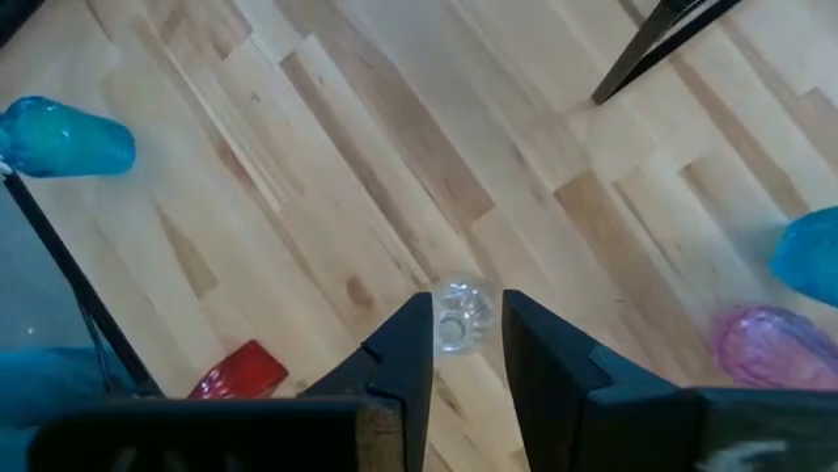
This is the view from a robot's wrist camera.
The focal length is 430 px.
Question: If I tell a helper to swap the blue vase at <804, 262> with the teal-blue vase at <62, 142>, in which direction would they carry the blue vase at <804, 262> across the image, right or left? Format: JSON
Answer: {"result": "left"}

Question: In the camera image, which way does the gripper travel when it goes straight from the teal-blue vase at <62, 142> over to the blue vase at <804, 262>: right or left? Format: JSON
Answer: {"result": "right"}

